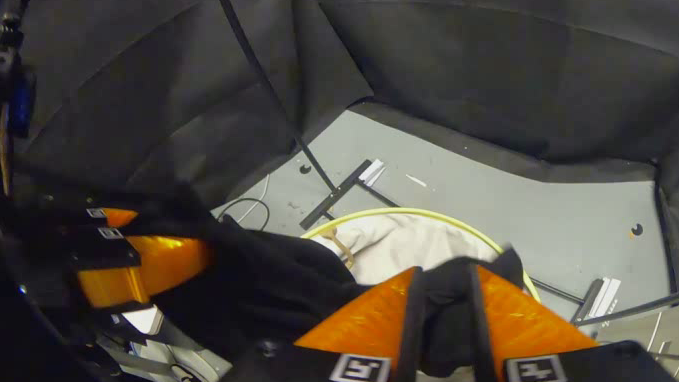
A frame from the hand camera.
From where the picture was taken, the spot at pixel column 560, row 166 is about 901 mm away.
Looking through the camera, the spot at pixel column 491, row 53 is about 698 mm away.
The spot at pixel column 210, row 110 lies at a distance from the spot at pixel column 624, row 102 of about 1209 mm.
Relative to the camera, the spot at pixel column 556, row 118 sits at a depth of 739 mm.
The actual distance between the spot at pixel column 560, row 166 and the spot at pixel column 350, row 40 is close to 873 mm.
From the spot at pixel column 588, row 271 to the spot at pixel column 556, row 118 it is 560 mm.
